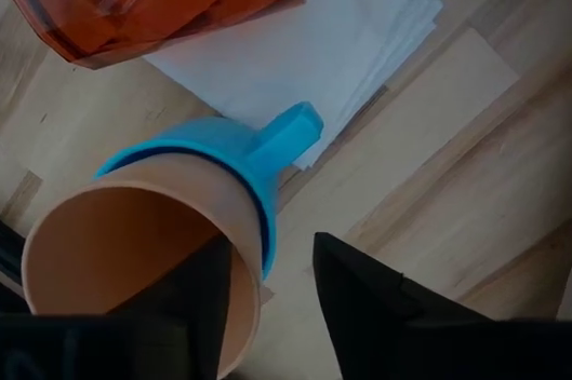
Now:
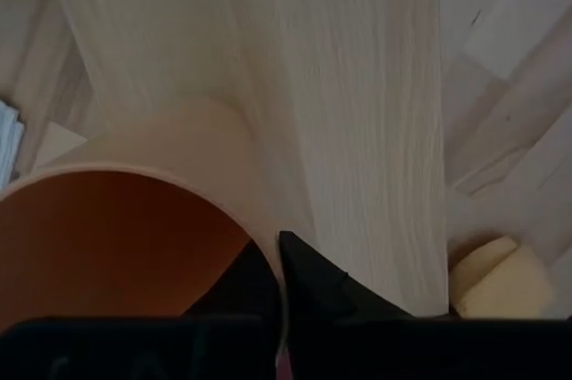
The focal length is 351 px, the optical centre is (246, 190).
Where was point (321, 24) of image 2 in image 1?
out of view
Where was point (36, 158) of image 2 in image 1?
[421, 74]
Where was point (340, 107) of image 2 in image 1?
out of view
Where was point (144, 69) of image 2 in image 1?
out of view
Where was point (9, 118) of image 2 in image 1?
[432, 13]
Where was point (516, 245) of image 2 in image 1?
out of view
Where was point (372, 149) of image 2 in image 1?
out of view
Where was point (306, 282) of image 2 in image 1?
on the gripper
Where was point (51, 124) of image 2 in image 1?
[467, 33]
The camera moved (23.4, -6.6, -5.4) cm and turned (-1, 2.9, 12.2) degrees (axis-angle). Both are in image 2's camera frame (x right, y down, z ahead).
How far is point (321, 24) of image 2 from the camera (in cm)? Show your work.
Same point in image 1: out of view, so can't triangulate
Estimated depth: about 19.3 cm
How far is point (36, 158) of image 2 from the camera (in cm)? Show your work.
Same point in image 1: (421, 74)
Lens distortion: small
With the camera's turn undone = (421, 74) rotated by (1, -2.9, -12.2) degrees = (372, 38)
Parallax in x = 372 - 36 = 336 px
Pixels from centre = 372 - 246 = 126 px
Depth = (focal length * move right - pixels from centre * move ahead) / parallax = (351 * 23.4 - 126 * (-5.4)) / 336 = (8213.4 - (-680.4)) / 336 = 8893.8 / 336 = 26.5 cm
